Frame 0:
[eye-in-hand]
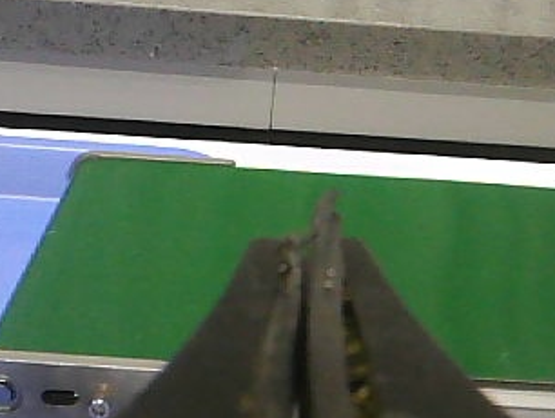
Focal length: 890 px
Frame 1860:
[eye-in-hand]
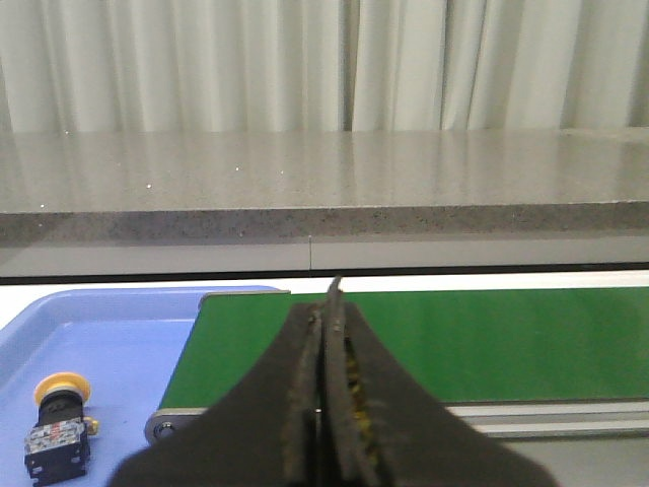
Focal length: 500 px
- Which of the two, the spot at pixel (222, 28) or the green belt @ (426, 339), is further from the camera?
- the spot at pixel (222, 28)
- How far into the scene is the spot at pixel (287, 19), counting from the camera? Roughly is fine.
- 1113 mm
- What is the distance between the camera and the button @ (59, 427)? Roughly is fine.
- 339 mm
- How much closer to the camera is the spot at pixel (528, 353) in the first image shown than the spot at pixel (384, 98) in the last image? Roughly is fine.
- 875 mm
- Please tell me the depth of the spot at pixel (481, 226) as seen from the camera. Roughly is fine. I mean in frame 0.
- 411 mm
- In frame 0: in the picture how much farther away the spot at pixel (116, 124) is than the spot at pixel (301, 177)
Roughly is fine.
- 197 mm
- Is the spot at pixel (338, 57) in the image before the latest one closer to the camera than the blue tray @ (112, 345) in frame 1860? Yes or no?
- no
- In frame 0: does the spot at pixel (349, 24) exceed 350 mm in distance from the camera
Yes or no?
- yes
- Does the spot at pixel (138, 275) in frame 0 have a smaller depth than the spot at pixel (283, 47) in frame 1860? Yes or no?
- yes
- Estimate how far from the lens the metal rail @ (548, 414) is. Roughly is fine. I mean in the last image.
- 309 mm
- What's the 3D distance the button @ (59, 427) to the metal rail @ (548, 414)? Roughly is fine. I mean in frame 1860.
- 319 mm
